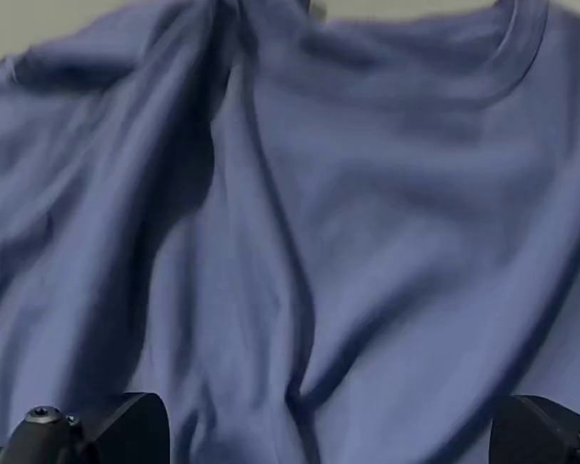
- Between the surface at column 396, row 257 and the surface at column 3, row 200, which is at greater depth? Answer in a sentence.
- The surface at column 3, row 200 is further away.
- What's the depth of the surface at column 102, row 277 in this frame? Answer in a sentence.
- The camera is 16.8 centimetres from the surface at column 102, row 277.
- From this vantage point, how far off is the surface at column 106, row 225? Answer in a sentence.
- I'd say 17.2 centimetres.
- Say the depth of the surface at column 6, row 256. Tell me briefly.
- Somewhere near 17.8 centimetres.
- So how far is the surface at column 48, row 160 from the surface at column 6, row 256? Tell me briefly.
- Somewhere around 5.5 centimetres.
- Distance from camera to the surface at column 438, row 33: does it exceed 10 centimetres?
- Yes.
